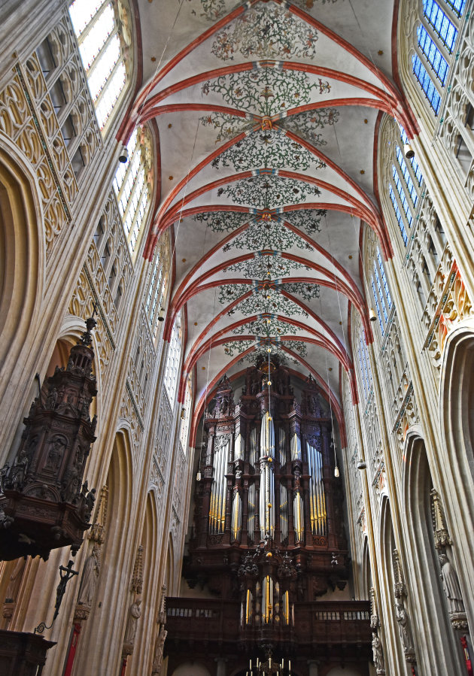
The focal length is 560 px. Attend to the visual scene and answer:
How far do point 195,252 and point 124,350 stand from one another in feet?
27.2

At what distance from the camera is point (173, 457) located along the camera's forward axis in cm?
2062

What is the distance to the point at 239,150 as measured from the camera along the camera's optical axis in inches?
710

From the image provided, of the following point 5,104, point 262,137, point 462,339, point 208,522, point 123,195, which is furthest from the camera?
point 208,522

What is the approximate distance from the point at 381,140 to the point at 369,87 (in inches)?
92.9

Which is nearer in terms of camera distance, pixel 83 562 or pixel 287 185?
pixel 83 562

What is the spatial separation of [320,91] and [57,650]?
1480 cm

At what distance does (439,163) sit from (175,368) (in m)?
13.9

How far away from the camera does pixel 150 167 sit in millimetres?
16969

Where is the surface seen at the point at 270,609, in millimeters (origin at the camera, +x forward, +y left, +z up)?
(18406, -1097, -8899)

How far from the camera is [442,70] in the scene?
38.2 ft

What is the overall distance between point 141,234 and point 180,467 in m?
10.8

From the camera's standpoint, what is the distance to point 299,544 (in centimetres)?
2184

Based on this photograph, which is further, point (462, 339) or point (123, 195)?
point (123, 195)

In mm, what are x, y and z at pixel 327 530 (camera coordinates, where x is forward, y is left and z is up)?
(22578, -3644, -7741)

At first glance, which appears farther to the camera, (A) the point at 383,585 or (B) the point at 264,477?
(B) the point at 264,477

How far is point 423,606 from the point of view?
12.5 meters

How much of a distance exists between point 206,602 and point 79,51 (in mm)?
17111

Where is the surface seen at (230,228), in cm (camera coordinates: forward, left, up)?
(2092, 24, 406)

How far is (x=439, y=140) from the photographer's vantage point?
451 inches

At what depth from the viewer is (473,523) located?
9.85 metres

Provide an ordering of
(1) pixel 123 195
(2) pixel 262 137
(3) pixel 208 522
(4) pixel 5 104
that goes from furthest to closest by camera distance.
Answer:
(3) pixel 208 522 > (2) pixel 262 137 > (1) pixel 123 195 > (4) pixel 5 104

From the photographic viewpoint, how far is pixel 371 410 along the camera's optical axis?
1889cm
